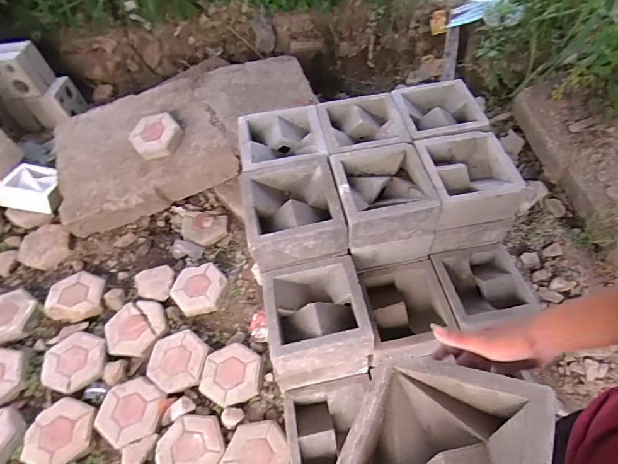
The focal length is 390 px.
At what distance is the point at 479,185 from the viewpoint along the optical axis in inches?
34.40

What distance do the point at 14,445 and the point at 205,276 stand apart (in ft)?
2.51

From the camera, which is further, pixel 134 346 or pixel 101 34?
pixel 101 34

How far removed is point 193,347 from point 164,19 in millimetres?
1647

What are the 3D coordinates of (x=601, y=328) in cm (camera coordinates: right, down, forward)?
(33.0, 10.8, 41.5)

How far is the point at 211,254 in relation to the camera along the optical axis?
1748mm

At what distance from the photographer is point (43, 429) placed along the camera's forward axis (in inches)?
52.65

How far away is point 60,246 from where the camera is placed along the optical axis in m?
1.75

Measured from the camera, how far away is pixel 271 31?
2.11 m

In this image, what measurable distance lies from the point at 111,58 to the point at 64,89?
294 mm

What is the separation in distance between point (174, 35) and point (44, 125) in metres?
0.81

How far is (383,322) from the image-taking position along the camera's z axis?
34.82 inches

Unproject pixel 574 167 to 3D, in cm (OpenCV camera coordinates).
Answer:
(108.1, -26.2, 150.7)

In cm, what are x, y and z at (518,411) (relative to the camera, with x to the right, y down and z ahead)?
(22.7, 19.5, 40.7)

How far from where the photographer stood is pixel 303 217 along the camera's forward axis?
83.1 cm

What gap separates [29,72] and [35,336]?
4.202ft

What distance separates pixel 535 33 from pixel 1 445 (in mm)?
2662

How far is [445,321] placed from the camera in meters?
0.87

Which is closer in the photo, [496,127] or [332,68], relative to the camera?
[496,127]

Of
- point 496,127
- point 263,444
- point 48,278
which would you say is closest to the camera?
point 263,444

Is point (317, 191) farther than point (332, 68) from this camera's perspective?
No

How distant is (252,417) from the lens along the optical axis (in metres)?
1.33

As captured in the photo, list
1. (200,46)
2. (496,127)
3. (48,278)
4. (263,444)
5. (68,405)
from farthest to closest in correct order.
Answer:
(200,46), (496,127), (48,278), (68,405), (263,444)
